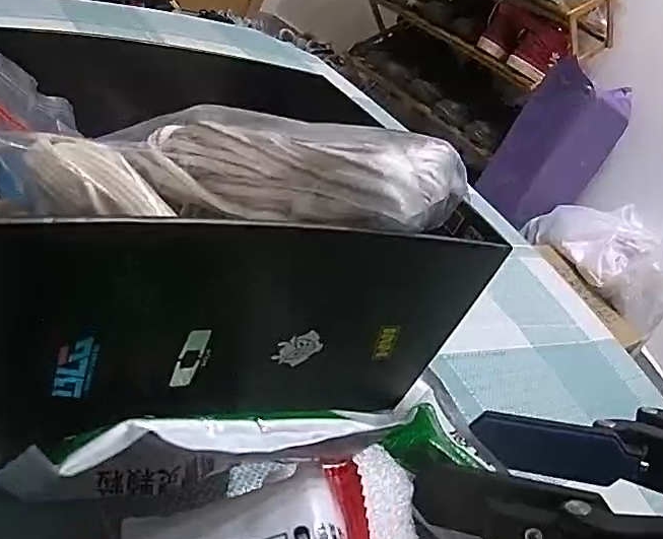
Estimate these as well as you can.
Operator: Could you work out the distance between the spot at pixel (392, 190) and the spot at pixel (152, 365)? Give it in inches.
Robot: 2.9 in.
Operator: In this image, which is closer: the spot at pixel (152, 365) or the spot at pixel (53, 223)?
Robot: The spot at pixel (53, 223).
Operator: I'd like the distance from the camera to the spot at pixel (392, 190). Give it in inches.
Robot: 6.2 in.
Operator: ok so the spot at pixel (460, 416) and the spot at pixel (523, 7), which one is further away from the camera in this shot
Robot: The spot at pixel (523, 7).
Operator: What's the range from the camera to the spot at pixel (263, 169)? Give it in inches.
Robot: 6.6 in.
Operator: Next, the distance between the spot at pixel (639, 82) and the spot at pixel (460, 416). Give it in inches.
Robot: 58.1 in.
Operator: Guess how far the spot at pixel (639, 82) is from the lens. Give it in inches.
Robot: 54.9 in.
